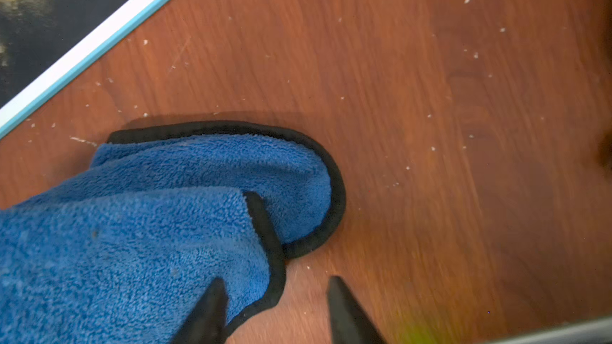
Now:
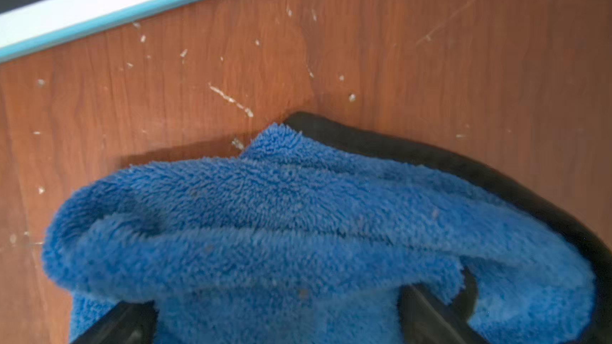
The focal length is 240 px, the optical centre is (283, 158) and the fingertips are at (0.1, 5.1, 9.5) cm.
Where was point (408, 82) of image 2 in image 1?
[172, 95]
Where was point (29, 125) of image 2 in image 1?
out of view
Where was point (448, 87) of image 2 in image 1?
[196, 88]
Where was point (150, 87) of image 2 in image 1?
[42, 149]
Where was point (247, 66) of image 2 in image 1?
[86, 119]
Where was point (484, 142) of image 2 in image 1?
[232, 111]
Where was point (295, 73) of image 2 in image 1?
[110, 113]
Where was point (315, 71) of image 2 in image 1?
[121, 108]
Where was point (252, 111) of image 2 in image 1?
[95, 142]
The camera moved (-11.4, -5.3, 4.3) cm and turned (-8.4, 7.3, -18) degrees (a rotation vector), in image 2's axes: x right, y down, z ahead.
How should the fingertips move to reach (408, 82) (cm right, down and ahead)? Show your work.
In image 1: (172, 95)
Lens distortion: small
With the camera's turn undone = (172, 95) rotated by (8.4, -7.3, 18) degrees = (159, 9)
Shift in x = 159 - 408 = -249 px
Pixels from centre = 159 - 283 = -124 px
Depth = (focal length * move right - pixels from centre * move ahead) / shift = (240 * (-11.4) - (-124) * 4.3) / (-249) = (-2736 - (-533.2)) / (-249) = -2202.8 / (-249) = 8.8 cm
Right of the camera: about 4.7 cm
Down from the camera: about -2.6 cm
Offset = (right, down, depth) - fingertips = (4.7, -2.6, 8.8) - (0.1, 5.1, 9.5) = (4.6, -7.7, -0.7) cm
Is that point where the fingertips would close? no
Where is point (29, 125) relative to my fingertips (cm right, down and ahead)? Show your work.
In image 1: out of view, so can't triangulate
Estimated depth: about 8.6 cm
Right of the camera = (x - centre x) * depth / focal length = (29 - 283) * 8.6 / 240 = -9.1 cm
Down from the camera = (y - centre y) * depth / focal length = (125 - 158) * 8.6 / 240 = -1.2 cm
Offset = (right, down, depth) - fingertips = (-9.1, -1.2, 8.6) - (0.1, 5.1, 9.5) = (-9.2, -6.3, -0.9) cm
Is that point where the fingertips would close? no
